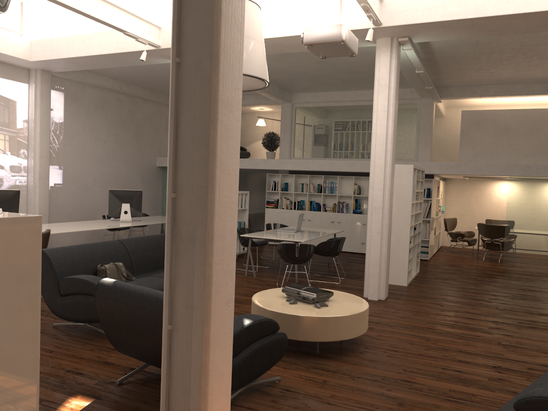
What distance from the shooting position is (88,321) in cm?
629

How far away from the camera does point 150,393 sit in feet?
15.8

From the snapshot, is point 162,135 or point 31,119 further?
point 162,135

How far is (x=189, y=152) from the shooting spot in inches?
131

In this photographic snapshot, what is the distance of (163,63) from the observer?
42.9 ft

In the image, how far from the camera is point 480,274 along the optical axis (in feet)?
40.7

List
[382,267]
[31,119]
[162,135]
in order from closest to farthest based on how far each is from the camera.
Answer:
[382,267] < [31,119] < [162,135]

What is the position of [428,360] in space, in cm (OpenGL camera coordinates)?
(196, -198, -604)

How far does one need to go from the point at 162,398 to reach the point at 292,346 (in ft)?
10.2

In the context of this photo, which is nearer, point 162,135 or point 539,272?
point 539,272

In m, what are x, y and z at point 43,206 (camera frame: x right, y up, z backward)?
(-6.42, -0.02, -13.19)

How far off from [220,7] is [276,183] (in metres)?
13.3

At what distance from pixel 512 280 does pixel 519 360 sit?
248 inches

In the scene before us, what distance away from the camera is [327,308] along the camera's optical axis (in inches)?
244

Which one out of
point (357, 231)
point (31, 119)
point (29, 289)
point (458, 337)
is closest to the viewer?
point (29, 289)

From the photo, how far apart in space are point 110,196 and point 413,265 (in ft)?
26.9

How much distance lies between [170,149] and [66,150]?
1221cm

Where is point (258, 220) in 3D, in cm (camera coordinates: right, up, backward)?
(-72, -70, -2174)

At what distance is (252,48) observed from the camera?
6634 mm

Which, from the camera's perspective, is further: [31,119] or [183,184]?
[31,119]

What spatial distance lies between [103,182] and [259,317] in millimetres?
12268

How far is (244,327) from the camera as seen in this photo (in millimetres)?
4558

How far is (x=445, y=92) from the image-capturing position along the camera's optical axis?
14550 mm
